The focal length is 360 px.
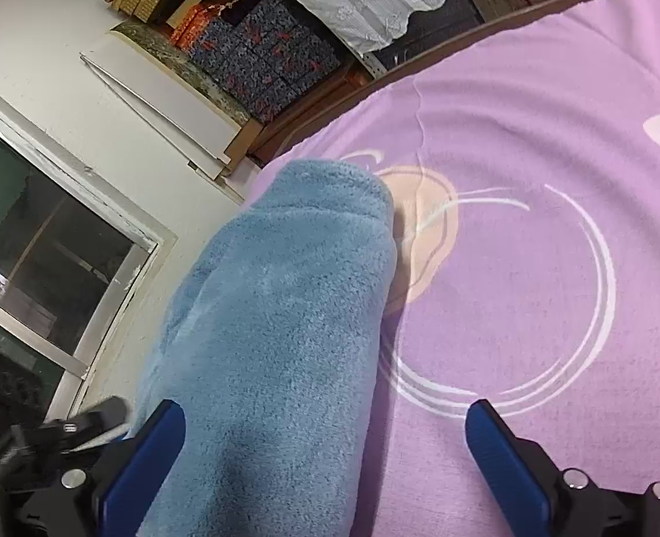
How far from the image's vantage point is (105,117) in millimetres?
1096

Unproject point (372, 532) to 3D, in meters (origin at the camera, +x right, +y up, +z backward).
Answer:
(0.020, -0.119, -0.129)

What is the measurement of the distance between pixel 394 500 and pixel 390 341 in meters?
0.090

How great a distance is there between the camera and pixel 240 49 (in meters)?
1.244

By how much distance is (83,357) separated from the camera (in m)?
0.994

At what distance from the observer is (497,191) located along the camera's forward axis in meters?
0.213

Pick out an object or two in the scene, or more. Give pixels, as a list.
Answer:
- white wall (11,25)
- pale ring (533,303)

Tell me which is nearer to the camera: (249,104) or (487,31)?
(487,31)

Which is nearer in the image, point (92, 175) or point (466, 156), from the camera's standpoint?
point (466, 156)

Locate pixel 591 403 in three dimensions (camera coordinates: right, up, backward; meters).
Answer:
(0.102, -0.049, -0.104)

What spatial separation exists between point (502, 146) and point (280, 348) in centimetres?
21.9

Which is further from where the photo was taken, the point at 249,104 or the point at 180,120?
the point at 249,104

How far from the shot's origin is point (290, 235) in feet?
0.682

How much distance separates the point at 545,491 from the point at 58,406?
1336 mm

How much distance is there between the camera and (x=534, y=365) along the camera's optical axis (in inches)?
5.18

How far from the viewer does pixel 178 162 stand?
130.5 cm

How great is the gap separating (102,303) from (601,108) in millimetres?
1386

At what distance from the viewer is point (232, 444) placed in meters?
0.123
